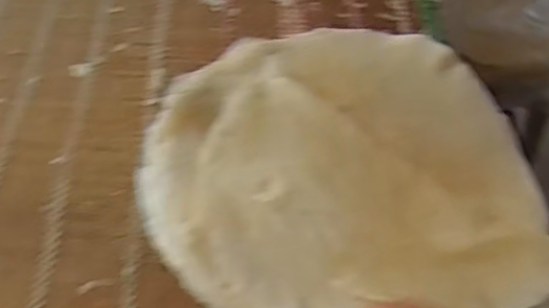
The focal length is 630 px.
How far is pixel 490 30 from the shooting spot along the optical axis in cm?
136.5

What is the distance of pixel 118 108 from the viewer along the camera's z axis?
71.2cm

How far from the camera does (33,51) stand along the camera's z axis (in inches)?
30.48

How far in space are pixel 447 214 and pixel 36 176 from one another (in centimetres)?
40.5

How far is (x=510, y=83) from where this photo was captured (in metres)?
1.407

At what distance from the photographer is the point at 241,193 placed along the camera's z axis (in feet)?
1.930

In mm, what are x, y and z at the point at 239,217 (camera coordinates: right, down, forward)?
(-31, 58, 575)

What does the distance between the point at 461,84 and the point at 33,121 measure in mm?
475

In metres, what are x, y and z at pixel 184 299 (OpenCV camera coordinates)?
(-0.079, 0.128, 0.560)

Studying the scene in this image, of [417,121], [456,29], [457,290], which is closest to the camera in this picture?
[457,290]

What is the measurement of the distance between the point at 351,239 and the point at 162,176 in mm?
190

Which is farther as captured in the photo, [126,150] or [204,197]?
[126,150]

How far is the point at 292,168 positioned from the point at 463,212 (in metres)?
0.161

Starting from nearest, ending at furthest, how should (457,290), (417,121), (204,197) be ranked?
(457,290) < (204,197) < (417,121)

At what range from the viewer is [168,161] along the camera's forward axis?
61.9 cm

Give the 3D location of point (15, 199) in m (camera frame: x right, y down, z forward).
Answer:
(-0.257, 0.045, 0.625)

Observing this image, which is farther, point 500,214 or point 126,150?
point 126,150

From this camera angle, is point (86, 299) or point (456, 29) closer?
point (86, 299)

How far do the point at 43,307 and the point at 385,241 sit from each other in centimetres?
30.2

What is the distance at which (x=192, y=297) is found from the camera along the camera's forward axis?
558mm

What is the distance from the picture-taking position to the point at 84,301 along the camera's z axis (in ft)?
1.828

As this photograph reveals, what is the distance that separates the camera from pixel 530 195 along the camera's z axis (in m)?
0.607

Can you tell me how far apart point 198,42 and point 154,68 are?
75mm
